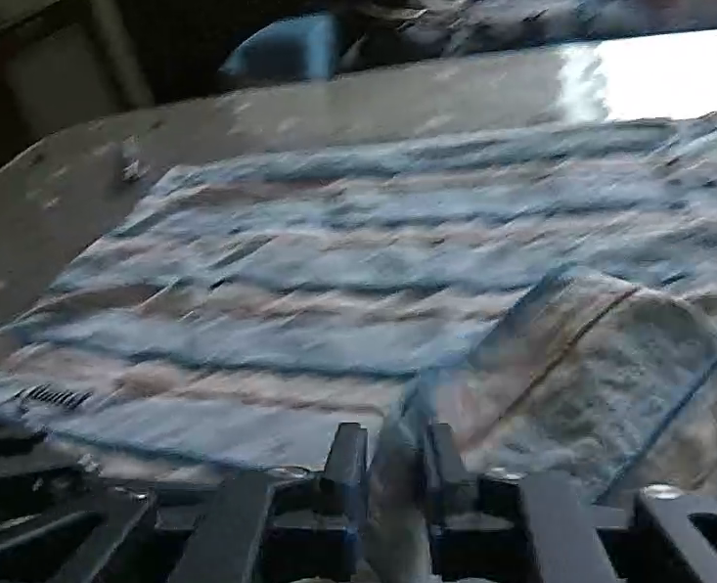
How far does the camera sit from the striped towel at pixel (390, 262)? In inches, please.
14.6 in
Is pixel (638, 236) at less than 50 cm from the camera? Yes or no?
yes
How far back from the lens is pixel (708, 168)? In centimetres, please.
36.1 cm
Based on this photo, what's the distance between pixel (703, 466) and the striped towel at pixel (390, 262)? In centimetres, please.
20.1 cm
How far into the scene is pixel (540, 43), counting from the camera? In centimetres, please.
170.5 cm
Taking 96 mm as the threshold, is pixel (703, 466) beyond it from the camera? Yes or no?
yes
